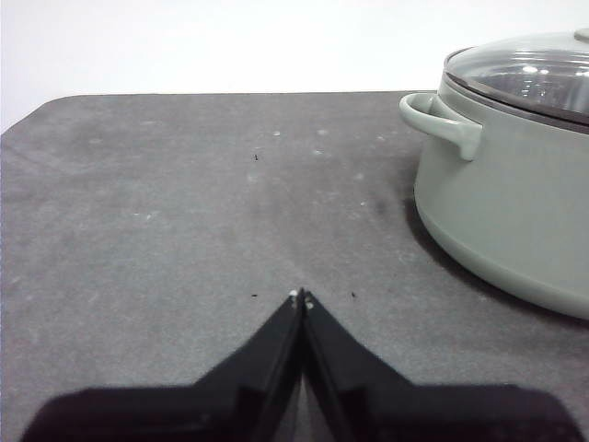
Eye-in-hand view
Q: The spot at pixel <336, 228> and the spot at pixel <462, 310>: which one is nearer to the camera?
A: the spot at pixel <462, 310>
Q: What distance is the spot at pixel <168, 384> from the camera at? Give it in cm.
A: ~24.4 cm
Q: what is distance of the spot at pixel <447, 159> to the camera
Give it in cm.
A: ~29.8 cm
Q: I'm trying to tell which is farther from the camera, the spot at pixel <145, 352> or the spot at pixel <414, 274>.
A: the spot at pixel <414, 274>
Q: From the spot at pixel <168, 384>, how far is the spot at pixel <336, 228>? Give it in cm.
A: ~19.8 cm
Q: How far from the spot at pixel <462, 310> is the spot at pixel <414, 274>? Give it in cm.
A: ~4.6 cm
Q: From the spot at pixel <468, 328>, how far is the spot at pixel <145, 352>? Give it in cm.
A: ~21.2 cm
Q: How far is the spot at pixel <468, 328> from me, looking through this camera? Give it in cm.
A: ~28.4 cm
